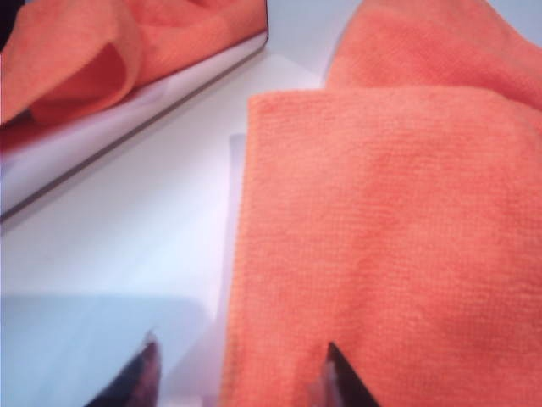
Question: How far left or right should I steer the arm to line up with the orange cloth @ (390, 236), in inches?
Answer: I'd say 1.8 in to the right.

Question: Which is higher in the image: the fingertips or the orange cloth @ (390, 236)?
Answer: The orange cloth @ (390, 236) is higher in the image.

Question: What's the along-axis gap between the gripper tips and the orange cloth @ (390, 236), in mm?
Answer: Roughly 37 mm ahead of the tips.

